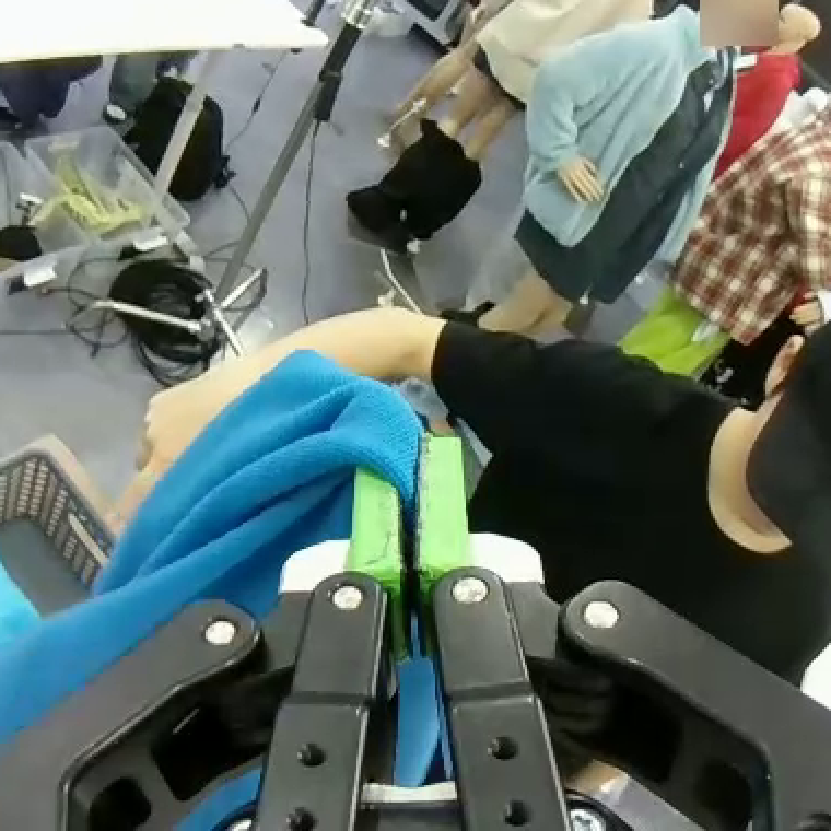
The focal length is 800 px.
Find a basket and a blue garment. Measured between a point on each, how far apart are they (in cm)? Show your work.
Basket: pixel (53, 545), depth: about 80.8 cm
Blue garment: pixel (606, 88), depth: about 180.2 cm
Offset in the image plane: about 117.3 cm
Depth offset = 180.2 - 80.8 = 99.4 cm
Total distance = sqrt(offset in the image plane^2 + depth offset^2) = sqrt(117.3^2 + 99.4^2) = 153.8 cm
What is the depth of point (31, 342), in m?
1.992
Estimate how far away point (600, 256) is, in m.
2.011
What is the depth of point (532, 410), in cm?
80.3
